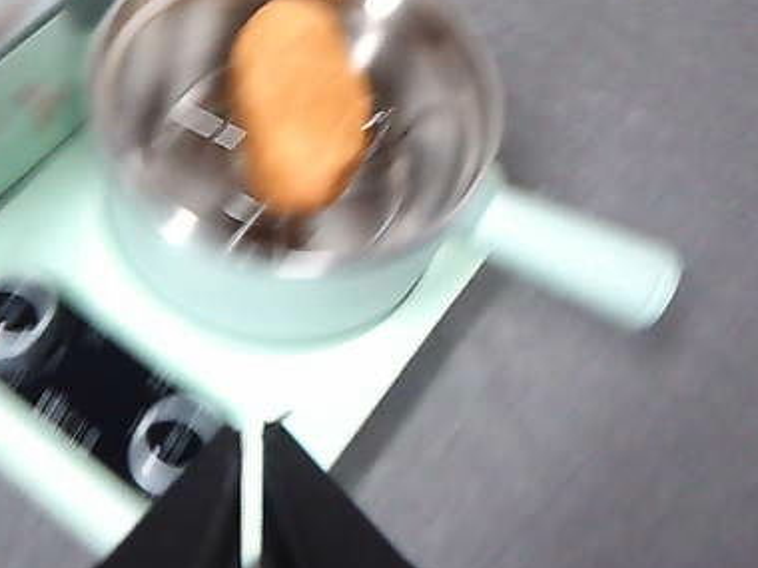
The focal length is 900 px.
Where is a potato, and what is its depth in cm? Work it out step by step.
Position in the image: (296, 96)
Opposite edges: (232, 116), (369, 88)
Size in the image = sqrt((369 - 232)**2 + (116 - 88)**2) = 140 px
Physical size ~ 5.5 cm
Distance = focal length * physical size / size in the image = 900 * 5.5 / 140 = 35.4 cm
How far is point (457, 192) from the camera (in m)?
0.331
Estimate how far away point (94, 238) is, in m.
0.399
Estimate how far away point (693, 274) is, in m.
0.490
